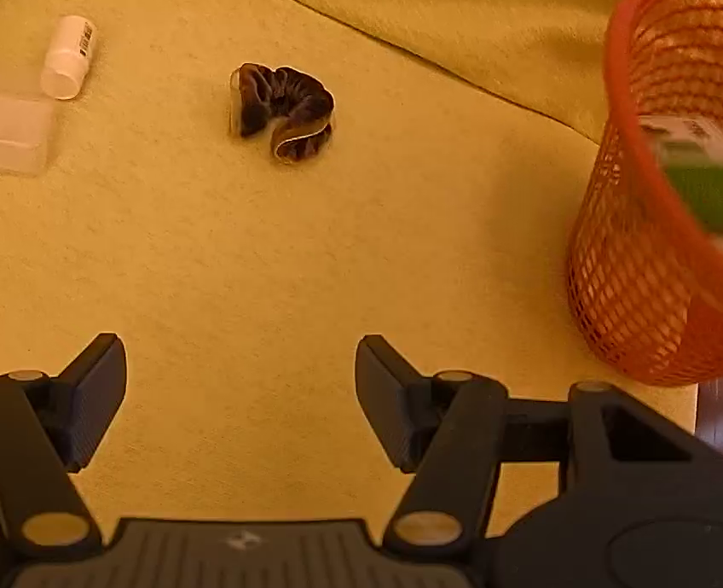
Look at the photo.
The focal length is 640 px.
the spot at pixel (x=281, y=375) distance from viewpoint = 12 inches
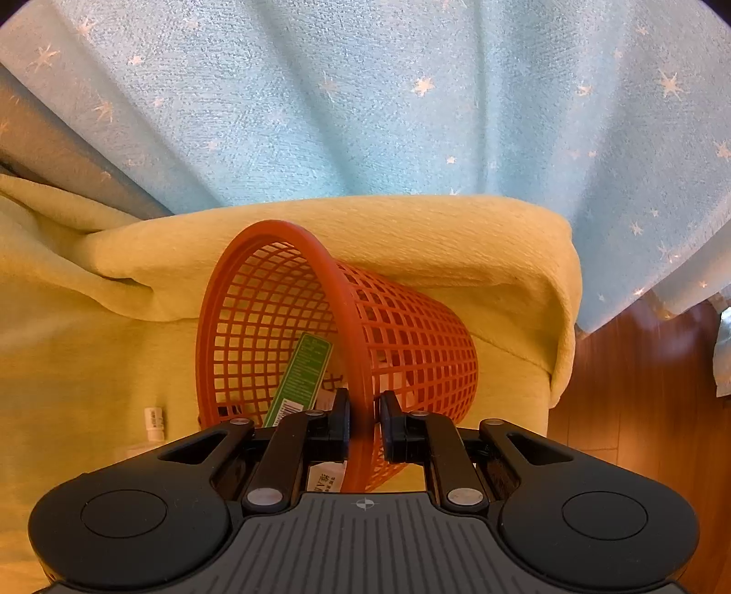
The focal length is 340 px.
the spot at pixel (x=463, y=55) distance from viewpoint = 9 inches
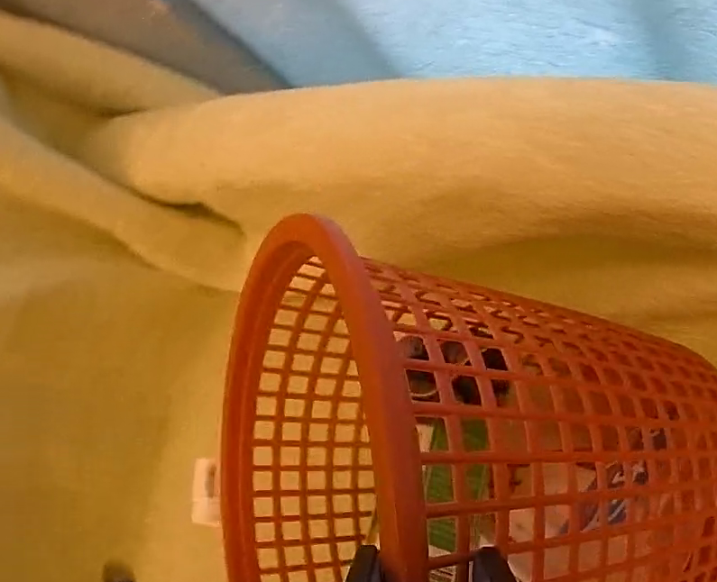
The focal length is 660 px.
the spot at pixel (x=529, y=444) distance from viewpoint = 5 inches
